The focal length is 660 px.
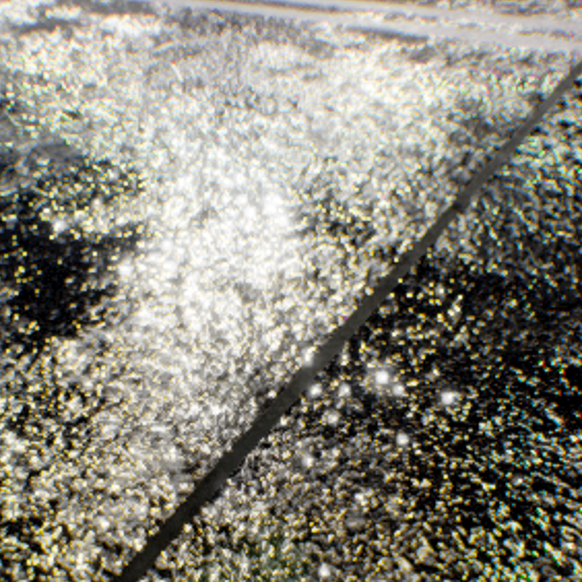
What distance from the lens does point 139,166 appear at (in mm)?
2852

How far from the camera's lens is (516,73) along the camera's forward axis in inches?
131

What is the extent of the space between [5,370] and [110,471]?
549 mm

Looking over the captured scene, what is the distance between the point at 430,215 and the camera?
2.42 meters

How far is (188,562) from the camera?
1335mm

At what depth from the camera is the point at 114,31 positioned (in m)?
4.25

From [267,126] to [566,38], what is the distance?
5.23ft

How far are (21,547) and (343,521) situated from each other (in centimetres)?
74

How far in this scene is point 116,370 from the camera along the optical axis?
185 centimetres

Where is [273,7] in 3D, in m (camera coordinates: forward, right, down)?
(4.37, -0.13, -1.62)

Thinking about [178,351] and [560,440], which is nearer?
[560,440]

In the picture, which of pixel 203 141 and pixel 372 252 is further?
pixel 203 141

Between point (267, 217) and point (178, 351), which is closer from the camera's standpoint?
point (178, 351)

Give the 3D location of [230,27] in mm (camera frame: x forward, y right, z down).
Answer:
(4139, -371, -1437)

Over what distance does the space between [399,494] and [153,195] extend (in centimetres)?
163

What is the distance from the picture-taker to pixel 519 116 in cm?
298

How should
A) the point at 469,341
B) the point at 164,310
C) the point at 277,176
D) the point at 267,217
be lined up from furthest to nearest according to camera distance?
the point at 277,176
the point at 267,217
the point at 164,310
the point at 469,341

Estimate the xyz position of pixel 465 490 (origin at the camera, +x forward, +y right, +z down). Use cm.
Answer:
(148, 39, 46)

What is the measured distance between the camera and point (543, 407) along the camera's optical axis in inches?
65.9

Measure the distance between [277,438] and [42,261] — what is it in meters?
1.19

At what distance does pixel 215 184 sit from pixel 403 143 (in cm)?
77

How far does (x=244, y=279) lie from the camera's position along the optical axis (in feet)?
7.13

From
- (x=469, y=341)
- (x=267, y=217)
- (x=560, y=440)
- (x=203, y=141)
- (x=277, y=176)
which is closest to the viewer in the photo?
(x=560, y=440)
